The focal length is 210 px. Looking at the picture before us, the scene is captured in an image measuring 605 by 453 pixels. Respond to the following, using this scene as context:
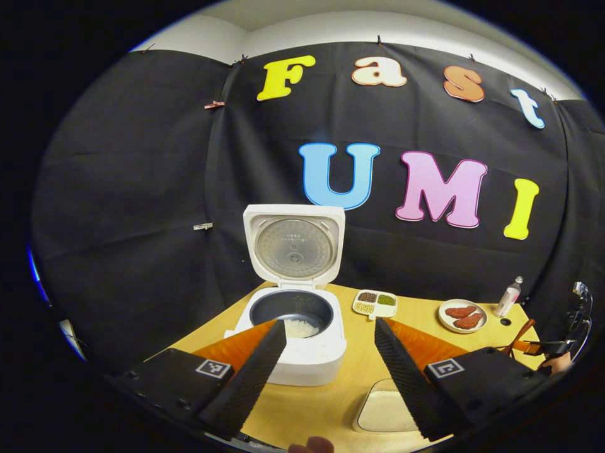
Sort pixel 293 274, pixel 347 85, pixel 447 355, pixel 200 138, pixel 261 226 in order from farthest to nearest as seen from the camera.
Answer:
1. pixel 200 138
2. pixel 347 85
3. pixel 293 274
4. pixel 261 226
5. pixel 447 355

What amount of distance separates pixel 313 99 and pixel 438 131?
53.5 cm

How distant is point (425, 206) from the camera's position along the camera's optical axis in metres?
0.655

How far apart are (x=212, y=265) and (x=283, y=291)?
67.3 centimetres

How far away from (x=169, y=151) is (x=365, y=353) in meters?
1.154

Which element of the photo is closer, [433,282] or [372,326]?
[372,326]

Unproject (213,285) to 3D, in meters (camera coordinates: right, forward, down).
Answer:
(-0.521, 1.042, 0.380)

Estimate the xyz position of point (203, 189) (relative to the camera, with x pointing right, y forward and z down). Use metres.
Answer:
(-0.525, 0.954, -0.223)

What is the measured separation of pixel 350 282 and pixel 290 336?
0.452 m

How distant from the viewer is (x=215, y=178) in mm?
953

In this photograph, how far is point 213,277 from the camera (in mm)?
1040

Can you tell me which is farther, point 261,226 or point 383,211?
point 383,211

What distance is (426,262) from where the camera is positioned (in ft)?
2.267

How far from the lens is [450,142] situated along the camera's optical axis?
1.786 ft

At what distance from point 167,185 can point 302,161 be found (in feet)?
2.088

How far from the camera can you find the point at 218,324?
53.8 cm

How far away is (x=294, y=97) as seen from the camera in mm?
735

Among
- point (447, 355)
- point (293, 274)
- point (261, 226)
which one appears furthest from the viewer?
point (293, 274)

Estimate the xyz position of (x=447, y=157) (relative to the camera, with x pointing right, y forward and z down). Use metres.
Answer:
(0.528, 0.567, -0.303)

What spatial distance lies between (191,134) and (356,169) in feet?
2.707

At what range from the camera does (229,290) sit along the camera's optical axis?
3.477ft

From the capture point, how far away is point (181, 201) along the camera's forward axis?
854 mm

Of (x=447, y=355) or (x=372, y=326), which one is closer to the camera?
(x=447, y=355)
